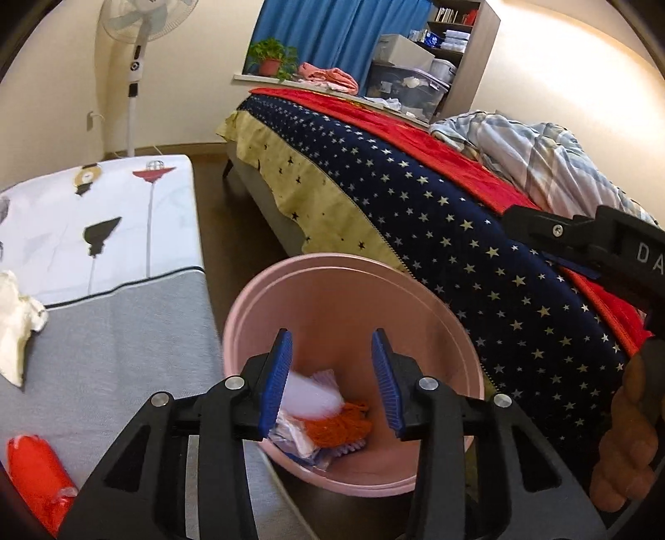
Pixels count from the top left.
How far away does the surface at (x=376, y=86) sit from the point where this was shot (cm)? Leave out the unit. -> 192.2
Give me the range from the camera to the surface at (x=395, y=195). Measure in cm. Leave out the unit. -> 30.8
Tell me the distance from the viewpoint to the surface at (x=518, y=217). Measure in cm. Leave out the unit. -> 10.2
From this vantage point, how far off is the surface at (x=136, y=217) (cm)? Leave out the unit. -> 23.2
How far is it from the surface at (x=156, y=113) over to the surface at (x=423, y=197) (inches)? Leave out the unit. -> 56.3
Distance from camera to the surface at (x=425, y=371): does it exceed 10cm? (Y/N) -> Y
